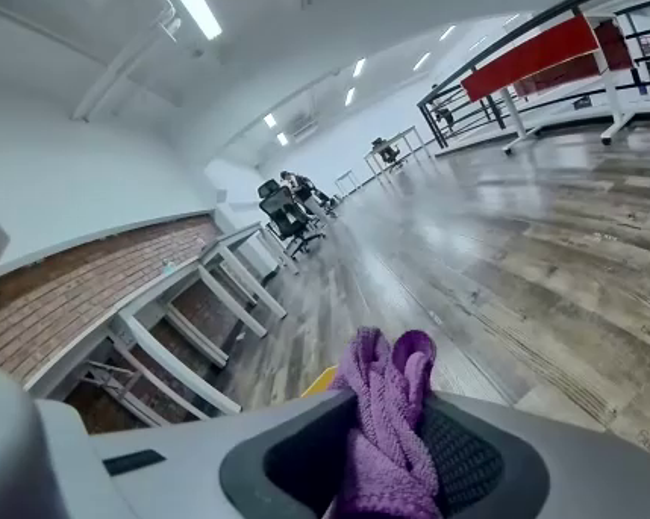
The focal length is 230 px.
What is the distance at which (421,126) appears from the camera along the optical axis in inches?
180.54

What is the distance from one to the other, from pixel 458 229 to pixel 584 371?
95.1 centimetres

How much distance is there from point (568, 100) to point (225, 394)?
3.784 metres

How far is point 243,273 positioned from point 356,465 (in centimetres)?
170.5

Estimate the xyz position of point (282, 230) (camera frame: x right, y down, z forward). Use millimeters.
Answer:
(-627, -421, 3434)

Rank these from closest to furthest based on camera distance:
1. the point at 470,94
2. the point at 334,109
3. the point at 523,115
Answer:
the point at 470,94, the point at 523,115, the point at 334,109

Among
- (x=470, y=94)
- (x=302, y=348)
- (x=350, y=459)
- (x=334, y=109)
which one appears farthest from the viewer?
(x=334, y=109)

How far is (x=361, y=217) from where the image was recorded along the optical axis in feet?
9.832

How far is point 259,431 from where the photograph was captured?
0.214 feet

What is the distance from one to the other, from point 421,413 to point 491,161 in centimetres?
232.5

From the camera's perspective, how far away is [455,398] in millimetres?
76

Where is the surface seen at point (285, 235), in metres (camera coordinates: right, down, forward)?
(-0.586, -0.358, 3.462)

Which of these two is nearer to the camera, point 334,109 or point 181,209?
point 181,209

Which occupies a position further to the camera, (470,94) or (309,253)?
(309,253)

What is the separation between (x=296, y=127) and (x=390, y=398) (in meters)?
5.764

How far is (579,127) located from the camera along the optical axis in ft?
3.277

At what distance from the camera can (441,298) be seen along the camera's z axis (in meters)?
0.753

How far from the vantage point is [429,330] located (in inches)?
26.54

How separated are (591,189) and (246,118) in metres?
3.970

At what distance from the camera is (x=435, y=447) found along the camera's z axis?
67mm

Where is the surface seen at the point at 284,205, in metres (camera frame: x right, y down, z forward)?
(-0.593, -0.772, 3.305)

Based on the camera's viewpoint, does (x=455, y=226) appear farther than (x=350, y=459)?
Yes

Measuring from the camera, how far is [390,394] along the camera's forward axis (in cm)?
8.7
